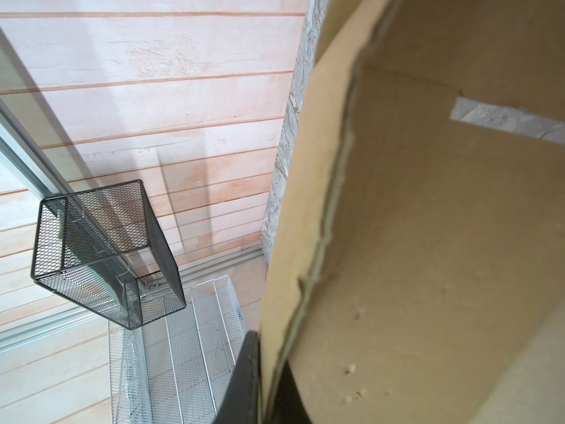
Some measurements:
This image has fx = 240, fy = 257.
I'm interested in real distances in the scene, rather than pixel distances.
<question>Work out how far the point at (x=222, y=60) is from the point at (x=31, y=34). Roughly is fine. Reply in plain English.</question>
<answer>The direct distance between the point at (x=222, y=60) and the point at (x=31, y=34) works out to 8 in.</answer>
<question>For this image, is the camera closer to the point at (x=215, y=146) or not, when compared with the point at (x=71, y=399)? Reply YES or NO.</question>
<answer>YES</answer>
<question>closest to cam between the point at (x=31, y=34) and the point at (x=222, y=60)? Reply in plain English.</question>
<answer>Comparing the point at (x=31, y=34) and the point at (x=222, y=60), the smaller distance from the camera belongs to the point at (x=31, y=34).</answer>
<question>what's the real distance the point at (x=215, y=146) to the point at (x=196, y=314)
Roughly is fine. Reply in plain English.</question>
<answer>The direct distance between the point at (x=215, y=146) and the point at (x=196, y=314) works out to 19 in.</answer>
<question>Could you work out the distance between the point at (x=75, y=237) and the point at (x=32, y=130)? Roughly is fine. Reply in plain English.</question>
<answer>distance from the point at (x=75, y=237) to the point at (x=32, y=130) is roughly 5 in</answer>
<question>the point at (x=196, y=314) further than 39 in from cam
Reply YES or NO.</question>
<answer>NO</answer>
